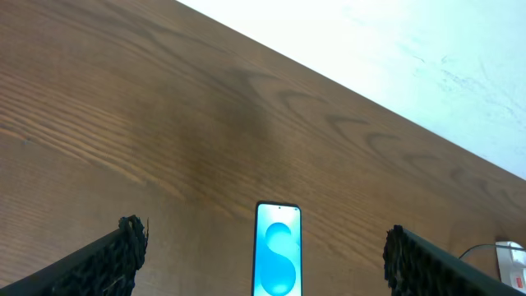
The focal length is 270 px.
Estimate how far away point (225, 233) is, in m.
0.389
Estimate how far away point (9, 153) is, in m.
0.334
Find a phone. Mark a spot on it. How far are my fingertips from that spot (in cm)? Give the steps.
Where the fingertips would meet: pixel (262, 242), depth ≈ 9.5 cm
Phone: pixel (276, 265), depth ≈ 39.0 cm
Ahead = object depth - fingertip depth = 39.0 - 9.5 = 29.5 cm
Right of the fingertips ≈ 1.8 cm
Down from the fingertips ≈ 13.9 cm
Distance = sqrt(ahead^2 + right^2 + down^2) = sqrt(29.5^2 + 1.8^2 + 13.9^2) = 32.7 cm
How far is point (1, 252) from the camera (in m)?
0.297
